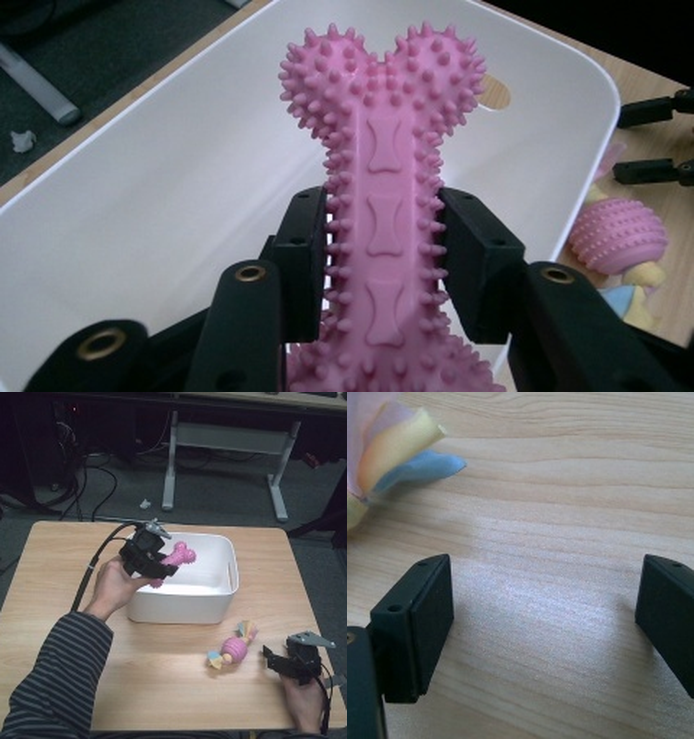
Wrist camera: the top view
Camera distance of the surface at column 61, row 25, in cm? Digits only.
135.1

Is the surface at column 508, row 108 farther from the camera than the surface at column 404, row 193, or is it the other way around?
surface at column 508, row 108

Verify: the pink spiky bone toy at column 385, row 188 has smaller depth from the camera than the surface at column 163, row 33.
Yes.

When you look at this picture and think about how far things are from the camera, which would you say is nearer, the surface at column 277, row 225 or the surface at column 315, row 21?
surface at column 315, row 21

Estimate the distance that separates the surface at column 315, row 21 and the pink spiky bone toy at column 385, row 188. Use cm. Digits only.
19.2

How far back from the lens is the surface at column 408, row 92, in cm? Digits only.
8.8

If I drew a straight line from the surface at column 163, row 33 to the surface at column 404, row 193, how long would it be, in cm? Digits only.
157.3

Estimate the true distance between the surface at column 508, row 108 and the surface at column 277, row 225. Use cm. Digits only.
18.9

